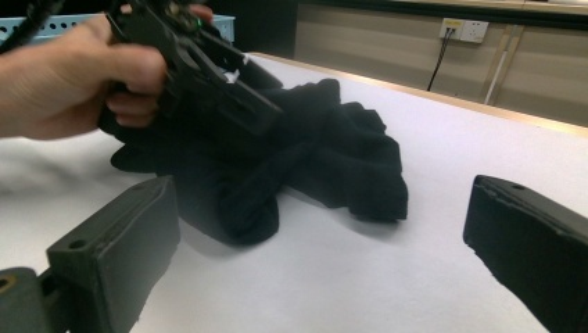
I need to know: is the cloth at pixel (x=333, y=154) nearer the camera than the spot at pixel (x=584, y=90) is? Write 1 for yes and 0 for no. 1
